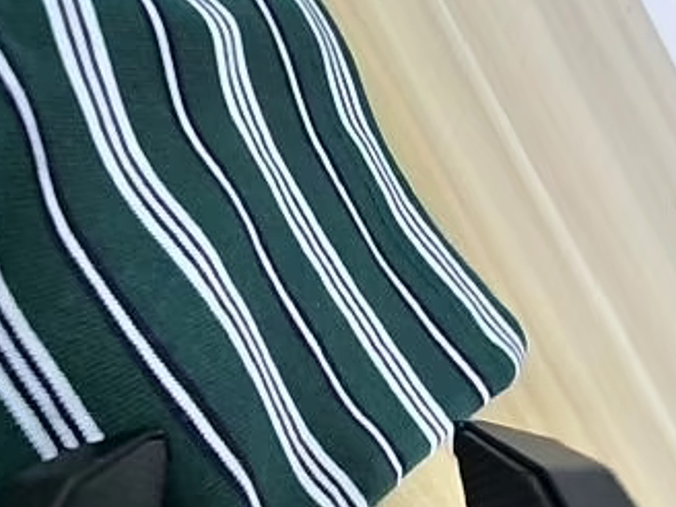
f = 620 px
Which is closer to where the photo was taken from, the point at (359,186) or the point at (334,312)? -> point at (334,312)
Which is closer to where the photo was taken from, the point at (281,203) or the point at (21,50)? -> point at (21,50)
Which is closer to where the photo was taken from, the point at (91,345) or the point at (322,423)? -> point at (91,345)
Depth estimate for the point at (7,149), please. Give it in m. A rough figure will do. Digits only. -> 0.11
Measure the straight-line distance from the point at (359,186) to the point at (21,50). Give it in m. A rough figure will do. Digits only. -> 0.09
If you stretched a string from the point at (334,312) straight to the point at (91,345), how long would it be (m)? A rough figure will do. Digits only. -> 0.06
Checking: how far is the point at (281,203) from the point at (7,149) (m)? A rough figure will do. Digits only. -> 0.06
